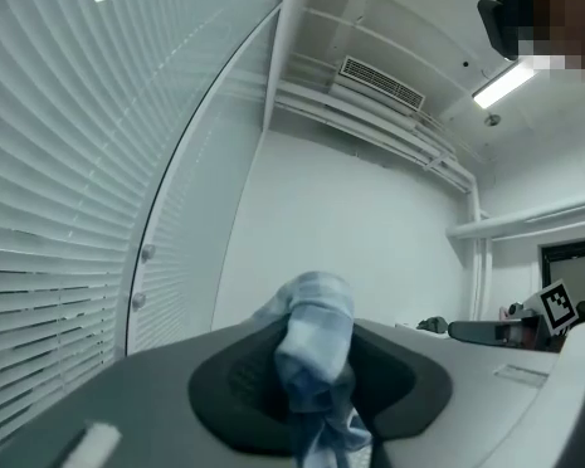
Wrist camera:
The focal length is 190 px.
Prompt: The surface at (344, 118): how much farther than the surface at (186, 166)?
Response: 1.26 m.

Prompt: Tell me how far into the scene the surface at (273, 233) sits, measured from the camera.
Response: 1.80 m.

Prompt: What distance separates the surface at (474, 139) from the camera?
Response: 1.87 m.

Prompt: how far away is the surface at (344, 227) from the surface at (298, 263)
Response: 0.63 m.

Prompt: Tell me the distance between the surface at (186, 166) and the surface at (344, 118).
Response: 1.83 m.

